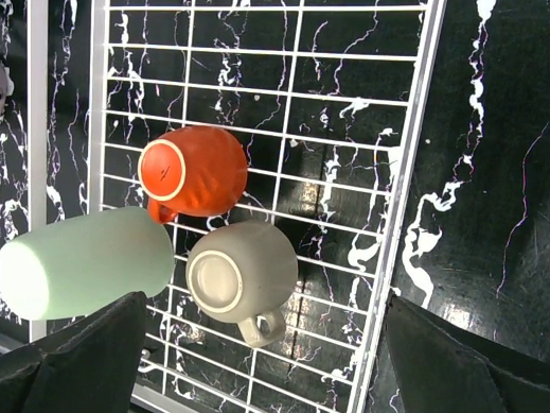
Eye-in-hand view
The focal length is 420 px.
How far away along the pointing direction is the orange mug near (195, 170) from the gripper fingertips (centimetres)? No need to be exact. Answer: 12 cm from the fingertips.
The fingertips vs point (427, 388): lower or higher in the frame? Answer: In the frame, the fingertips appear higher than point (427, 388).
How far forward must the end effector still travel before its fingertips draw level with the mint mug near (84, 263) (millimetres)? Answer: The mint mug near (84, 263): 86 mm.
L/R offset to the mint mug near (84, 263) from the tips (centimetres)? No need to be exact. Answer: Roughly 12 cm to the left.
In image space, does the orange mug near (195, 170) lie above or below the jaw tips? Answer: The orange mug near (195, 170) appears above the jaw tips in the shot.
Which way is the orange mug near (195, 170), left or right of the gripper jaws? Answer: I'm going with left.
